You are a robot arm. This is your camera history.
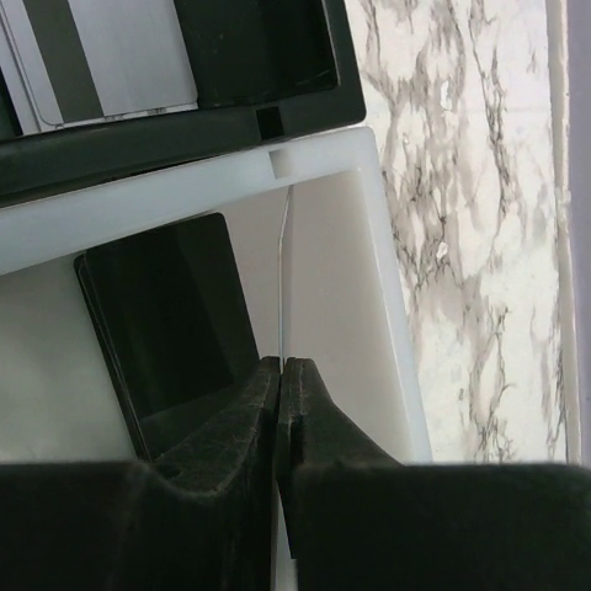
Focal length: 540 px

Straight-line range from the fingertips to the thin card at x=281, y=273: 1.8 inches.
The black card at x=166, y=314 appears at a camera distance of 7.4 inches.
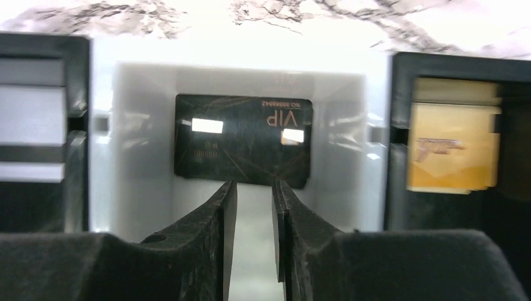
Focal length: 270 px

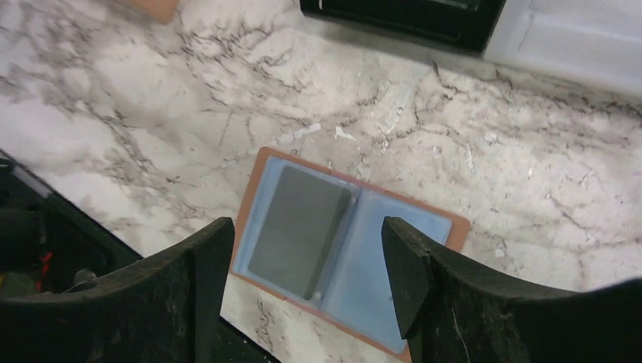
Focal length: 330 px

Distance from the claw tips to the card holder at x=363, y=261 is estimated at 3.6 inches.
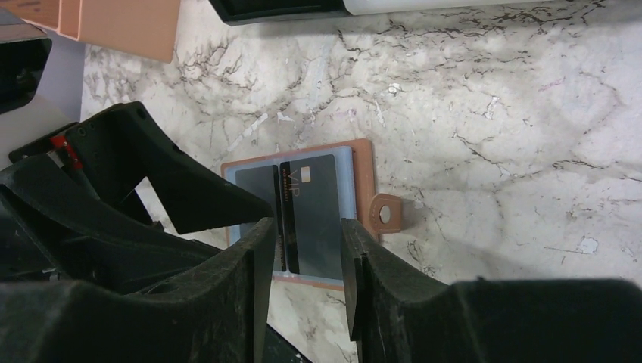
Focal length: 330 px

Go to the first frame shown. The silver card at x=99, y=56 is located 4.4 inches from the end effector's fingertips.
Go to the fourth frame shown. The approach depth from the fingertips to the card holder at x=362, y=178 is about 2.4 inches.
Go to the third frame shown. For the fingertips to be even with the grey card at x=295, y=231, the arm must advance 1.9 inches.
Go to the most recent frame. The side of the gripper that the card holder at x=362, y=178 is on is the right.
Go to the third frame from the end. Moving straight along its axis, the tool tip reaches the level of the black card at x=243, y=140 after 1.6 inches.
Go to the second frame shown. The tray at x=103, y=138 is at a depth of 4.3 inches.
